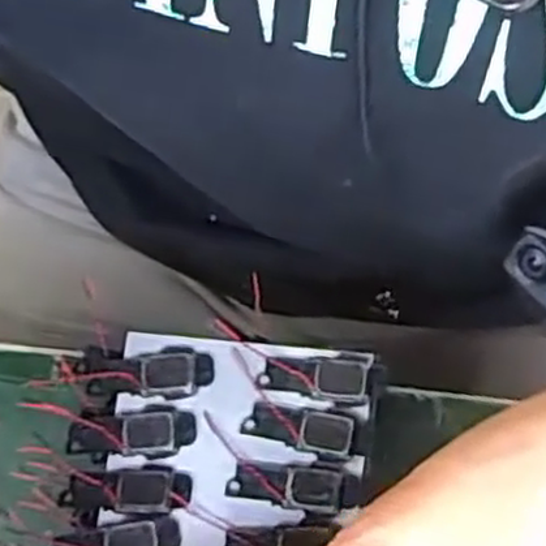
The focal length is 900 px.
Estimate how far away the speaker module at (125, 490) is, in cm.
27.9
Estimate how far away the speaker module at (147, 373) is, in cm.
28.7
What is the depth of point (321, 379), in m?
0.284
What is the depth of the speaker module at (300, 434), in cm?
28.1
